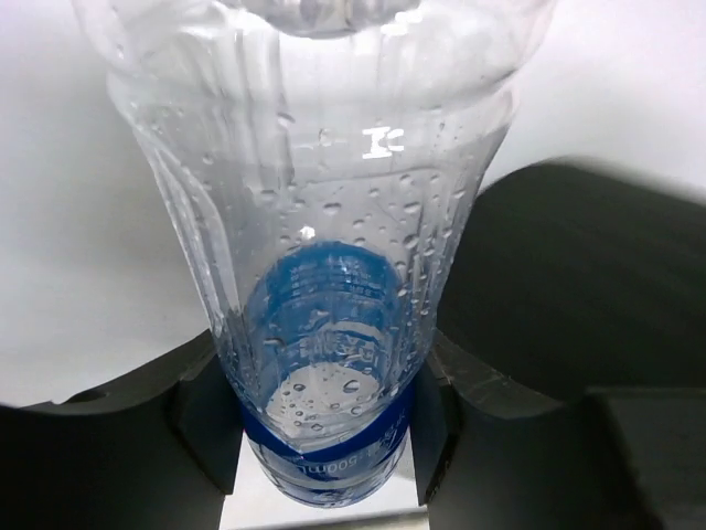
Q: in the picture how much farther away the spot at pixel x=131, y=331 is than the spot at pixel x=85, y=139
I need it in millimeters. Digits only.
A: 55
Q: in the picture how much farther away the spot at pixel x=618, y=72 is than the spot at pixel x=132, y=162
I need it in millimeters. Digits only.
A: 60
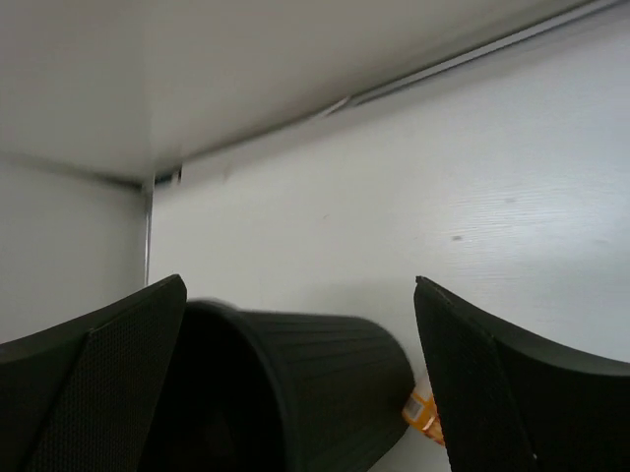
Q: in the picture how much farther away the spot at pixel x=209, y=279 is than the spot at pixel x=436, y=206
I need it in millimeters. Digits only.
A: 268
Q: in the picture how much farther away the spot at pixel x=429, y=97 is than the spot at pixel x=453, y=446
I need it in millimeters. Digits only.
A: 410
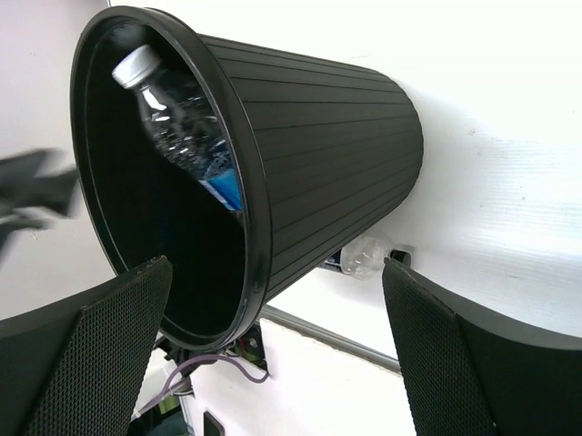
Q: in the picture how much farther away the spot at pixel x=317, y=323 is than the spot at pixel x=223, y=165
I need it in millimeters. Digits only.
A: 270
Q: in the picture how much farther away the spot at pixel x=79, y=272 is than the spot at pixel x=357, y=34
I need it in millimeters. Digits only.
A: 434
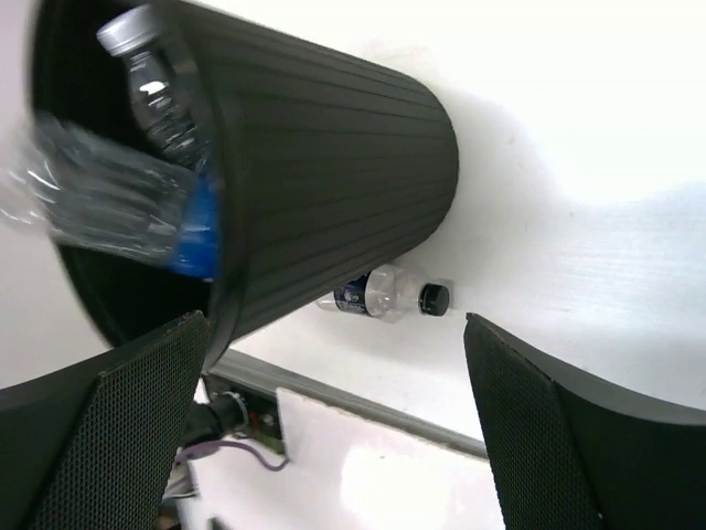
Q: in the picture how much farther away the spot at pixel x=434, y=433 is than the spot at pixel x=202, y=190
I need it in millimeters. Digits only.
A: 186
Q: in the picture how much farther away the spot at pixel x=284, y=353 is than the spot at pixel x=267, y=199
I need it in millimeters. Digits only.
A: 416
